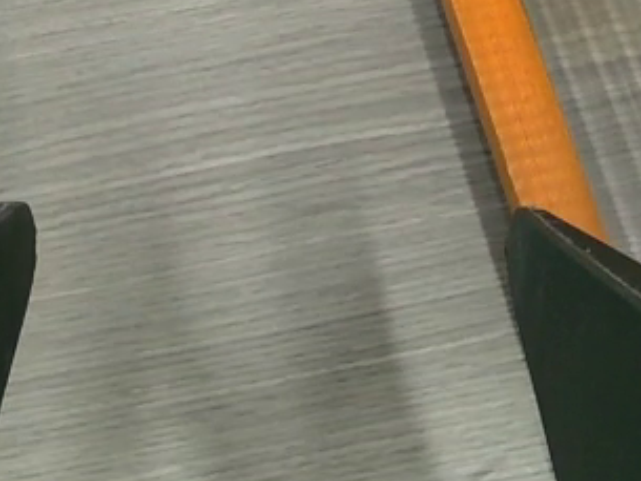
point (43, 183) z-depth:
238 millimeters
point (473, 284) depth:
233 millimeters
point (196, 347) / point (473, 284) distance:
78 millimeters
point (196, 347) camera depth:
229 millimeters
depth reading for point (402, 469):
224 millimeters
point (322, 5) camera distance:
250 millimeters
point (93, 360) depth (from camera):
228 millimeters
estimated 3D distance, point (43, 183) to point (402, 469):
128 millimeters
